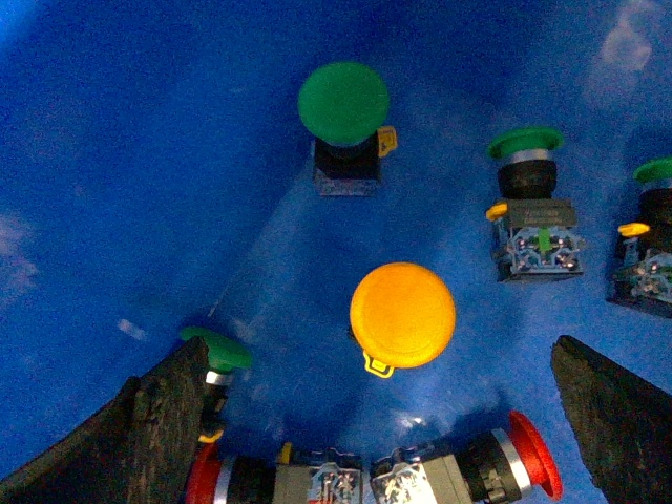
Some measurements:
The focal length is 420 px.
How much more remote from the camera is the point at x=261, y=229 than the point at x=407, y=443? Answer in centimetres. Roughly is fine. About 3cm
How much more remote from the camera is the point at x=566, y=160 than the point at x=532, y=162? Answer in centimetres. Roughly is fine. About 4cm
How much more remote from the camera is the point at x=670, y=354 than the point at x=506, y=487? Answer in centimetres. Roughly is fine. About 4cm
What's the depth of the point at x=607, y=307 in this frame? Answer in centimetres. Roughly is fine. About 23cm
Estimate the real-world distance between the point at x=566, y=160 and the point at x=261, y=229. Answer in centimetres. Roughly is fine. About 19cm
